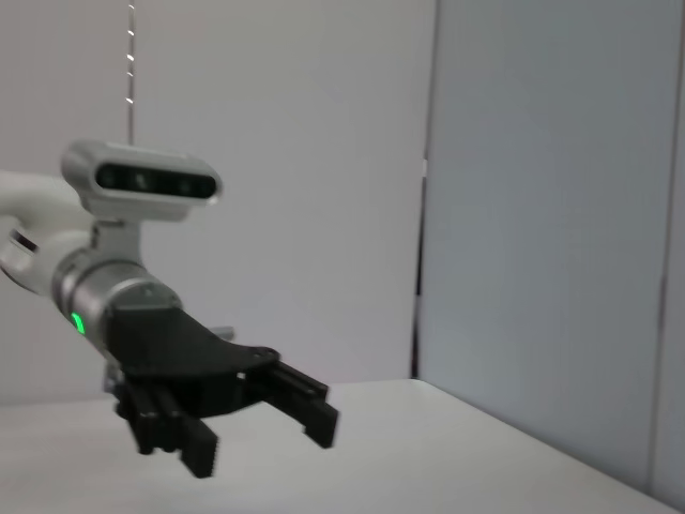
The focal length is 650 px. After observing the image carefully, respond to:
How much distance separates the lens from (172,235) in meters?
0.801

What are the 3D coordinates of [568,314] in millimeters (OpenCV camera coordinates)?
(234, 60, 694)

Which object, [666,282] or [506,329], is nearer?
[666,282]

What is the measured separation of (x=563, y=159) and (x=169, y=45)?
469 mm

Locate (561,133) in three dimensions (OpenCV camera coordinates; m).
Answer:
(0.227, -0.134, 0.699)

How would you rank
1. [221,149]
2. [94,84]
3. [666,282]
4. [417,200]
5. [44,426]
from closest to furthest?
[666,282] < [44,426] < [94,84] < [221,149] < [417,200]

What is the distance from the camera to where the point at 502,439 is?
729 mm

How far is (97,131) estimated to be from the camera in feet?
2.462

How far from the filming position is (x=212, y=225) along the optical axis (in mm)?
818

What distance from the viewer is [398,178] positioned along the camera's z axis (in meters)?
0.917

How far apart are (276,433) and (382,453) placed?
119 mm

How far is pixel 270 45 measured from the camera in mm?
818

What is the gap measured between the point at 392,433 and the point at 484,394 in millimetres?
163

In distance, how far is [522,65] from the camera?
75.1 centimetres

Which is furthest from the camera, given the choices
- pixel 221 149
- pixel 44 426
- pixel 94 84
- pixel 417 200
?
pixel 417 200

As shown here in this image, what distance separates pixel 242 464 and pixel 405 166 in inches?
18.91

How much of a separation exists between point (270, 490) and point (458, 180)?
1.581 ft

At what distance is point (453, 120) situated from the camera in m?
0.876

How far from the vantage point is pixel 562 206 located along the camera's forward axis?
699mm

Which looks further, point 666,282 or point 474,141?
point 474,141

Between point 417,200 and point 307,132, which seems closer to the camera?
point 307,132

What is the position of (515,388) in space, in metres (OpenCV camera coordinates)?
(0.197, 0.154, 0.774)

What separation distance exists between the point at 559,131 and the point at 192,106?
428 mm
